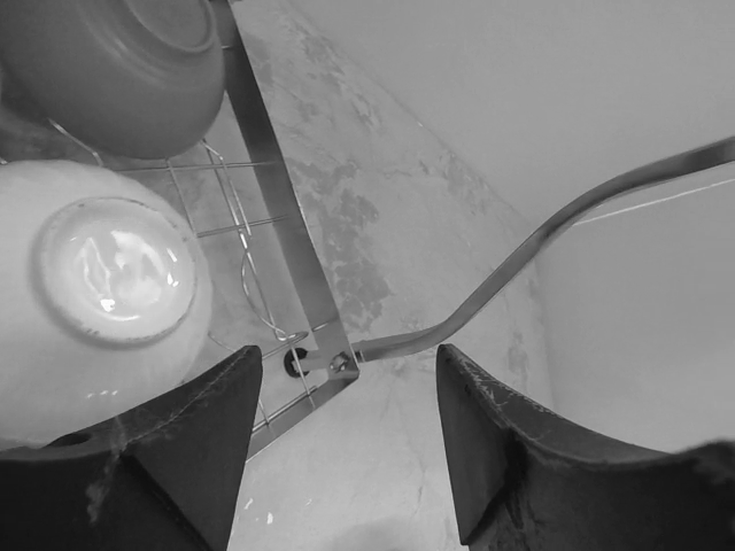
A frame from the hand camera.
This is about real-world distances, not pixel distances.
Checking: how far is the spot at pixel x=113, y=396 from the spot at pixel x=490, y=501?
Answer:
14 cm.
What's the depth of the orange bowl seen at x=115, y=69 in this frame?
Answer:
20 cm.
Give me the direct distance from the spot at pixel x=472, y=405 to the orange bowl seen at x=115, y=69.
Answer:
21 cm.
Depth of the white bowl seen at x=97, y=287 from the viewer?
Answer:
15 cm.
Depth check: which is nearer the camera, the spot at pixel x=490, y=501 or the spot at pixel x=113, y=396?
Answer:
The spot at pixel x=490, y=501.
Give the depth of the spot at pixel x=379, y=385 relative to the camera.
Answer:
43 cm.
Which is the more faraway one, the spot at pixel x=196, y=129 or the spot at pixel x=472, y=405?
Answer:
The spot at pixel x=196, y=129.
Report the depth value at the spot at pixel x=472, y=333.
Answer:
61 cm.
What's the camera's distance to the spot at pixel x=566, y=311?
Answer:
87 cm.
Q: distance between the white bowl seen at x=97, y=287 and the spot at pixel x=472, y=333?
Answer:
52 cm.
